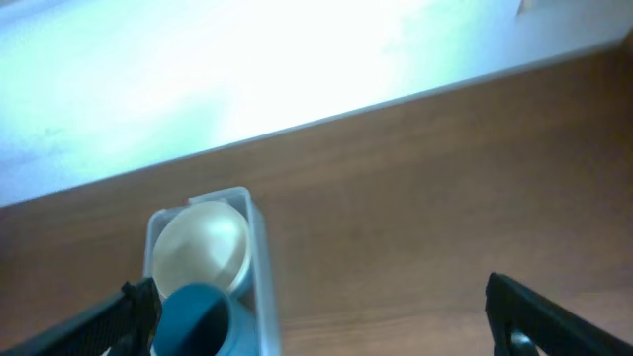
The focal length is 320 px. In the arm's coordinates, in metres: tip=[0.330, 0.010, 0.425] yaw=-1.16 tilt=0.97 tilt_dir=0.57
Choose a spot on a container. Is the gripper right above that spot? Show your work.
Container: at (258, 298)
Spot straight below the gripper: (381, 347)
Error right in the picture ≈ -0.157 m
Error up in the picture ≈ 0.058 m
Picture right, in the arm's axes = (cos(yaw), sin(yaw)) = (cos(-1.16), sin(-1.16)) = (0.399, -0.917)
Picture up, in the arm's axes = (-sin(yaw), cos(yaw)) = (0.917, 0.399)
Move = error right × picture right + error up × picture up = -0.157 × (0.399, -0.917) + 0.058 × (0.917, 0.399) = (-0.009, 0.167) m
Target = tip + move = (0.330, 0.010) + (-0.009, 0.167) = (0.321, 0.177) m
Length of the move = √((-0.009)² + 0.167²) = 0.167 m
Lined up (within 0.02 m)? 0.167 ≥ 0.02, so no
